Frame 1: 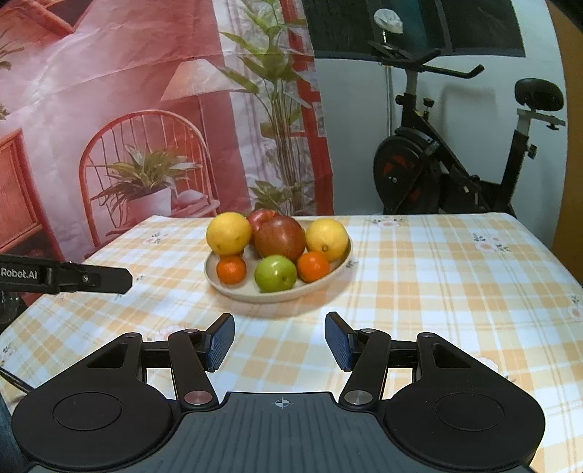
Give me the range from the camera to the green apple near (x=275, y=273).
289 millimetres.
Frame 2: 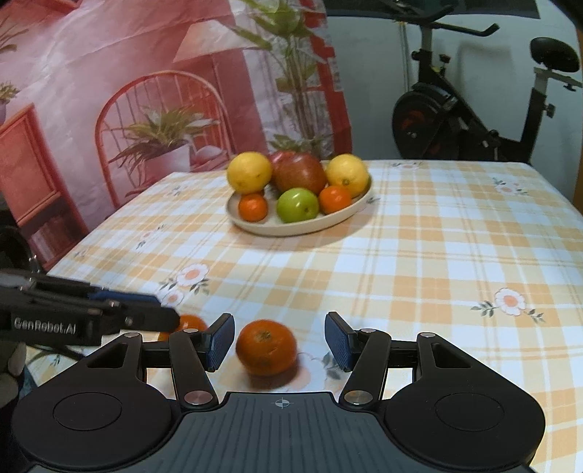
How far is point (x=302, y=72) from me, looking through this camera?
819 millimetres.
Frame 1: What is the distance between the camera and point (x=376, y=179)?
1464 millimetres.
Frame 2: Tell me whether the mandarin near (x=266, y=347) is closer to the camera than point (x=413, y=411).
No.
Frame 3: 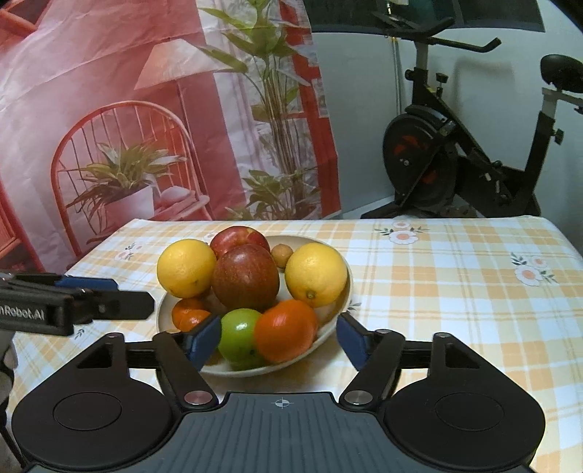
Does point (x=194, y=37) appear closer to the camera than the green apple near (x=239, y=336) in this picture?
No.
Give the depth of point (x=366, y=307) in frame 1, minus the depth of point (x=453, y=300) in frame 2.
91 millimetres.
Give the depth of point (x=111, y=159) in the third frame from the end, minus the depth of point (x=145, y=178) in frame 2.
-95 millimetres.
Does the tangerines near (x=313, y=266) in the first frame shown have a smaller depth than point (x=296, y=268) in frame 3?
No.
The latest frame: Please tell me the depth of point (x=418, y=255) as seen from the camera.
286 millimetres.
